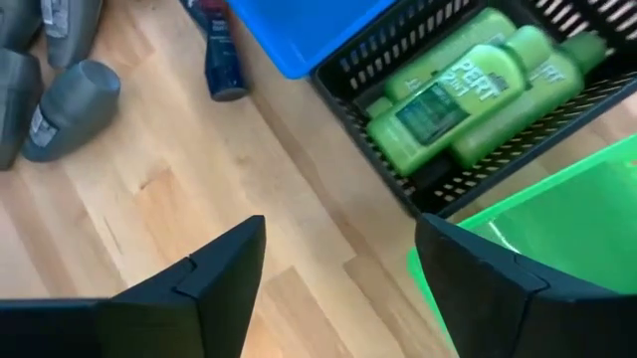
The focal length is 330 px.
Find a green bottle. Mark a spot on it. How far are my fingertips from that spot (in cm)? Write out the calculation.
Where the fingertips would meet: at (348, 233), depth ≈ 10.9 cm
Green bottle: at (481, 84), depth ≈ 16.4 cm
Forward = object depth - fingertip depth = 16.4 - 10.9 = 5.5 cm
Right of the fingertips ≈ 7.3 cm
Down from the fingertips ≈ -6.7 cm
Straight-line distance = √(forward² + right² + down²) = √(5.5² + 7.3² + (-6.7)²) = 11.3 cm
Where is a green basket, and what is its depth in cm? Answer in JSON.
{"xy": [564, 223], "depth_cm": 19.7}
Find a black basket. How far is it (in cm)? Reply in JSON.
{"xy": [419, 15], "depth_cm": 19.5}
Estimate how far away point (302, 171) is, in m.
0.240
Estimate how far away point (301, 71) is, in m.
0.184
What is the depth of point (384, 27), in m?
0.187
